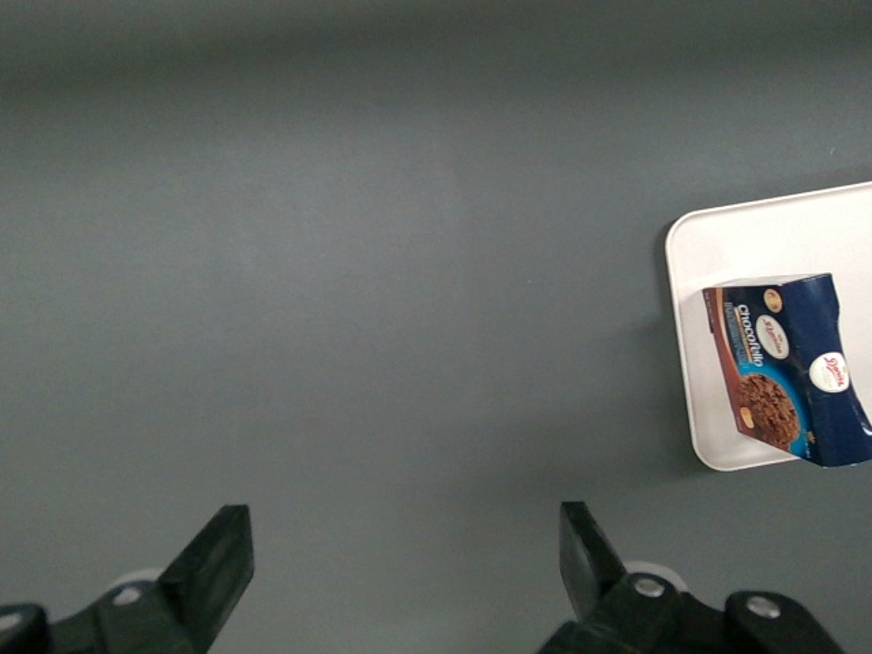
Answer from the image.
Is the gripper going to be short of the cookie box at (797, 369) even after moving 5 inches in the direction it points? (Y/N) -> Y
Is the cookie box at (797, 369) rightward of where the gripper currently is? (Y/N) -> Y
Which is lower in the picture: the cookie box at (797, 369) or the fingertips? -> the fingertips
